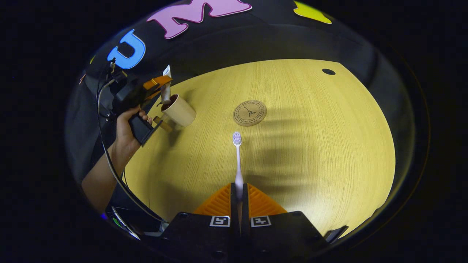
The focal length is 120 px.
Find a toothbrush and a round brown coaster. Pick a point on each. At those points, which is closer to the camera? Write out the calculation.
Toothbrush: at (236, 136), depth: about 18.3 cm
Round brown coaster: at (249, 114), depth: about 30.9 cm
Compare the depths: 18.3 < 30.9
Closer: toothbrush
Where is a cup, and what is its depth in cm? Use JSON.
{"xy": [181, 112], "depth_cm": 32.9}
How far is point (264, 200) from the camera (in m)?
0.099
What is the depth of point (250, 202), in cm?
9.6
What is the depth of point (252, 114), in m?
0.306
